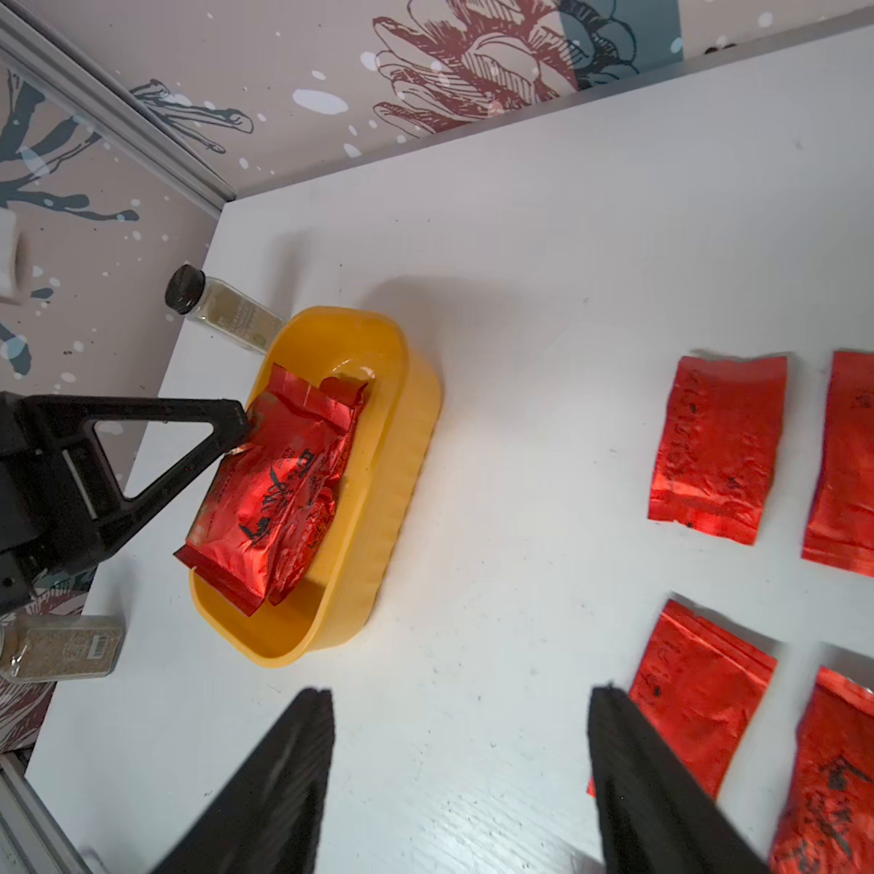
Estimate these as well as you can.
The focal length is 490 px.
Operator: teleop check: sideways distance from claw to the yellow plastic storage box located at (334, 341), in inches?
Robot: 4.4 in left.
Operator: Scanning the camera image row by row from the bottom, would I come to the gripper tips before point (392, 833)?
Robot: No.
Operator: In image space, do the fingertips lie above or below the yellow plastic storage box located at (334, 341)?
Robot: Below.
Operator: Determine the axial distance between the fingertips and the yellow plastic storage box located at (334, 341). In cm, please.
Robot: 36.4 cm.
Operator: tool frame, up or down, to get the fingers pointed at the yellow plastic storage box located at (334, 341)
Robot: Down.
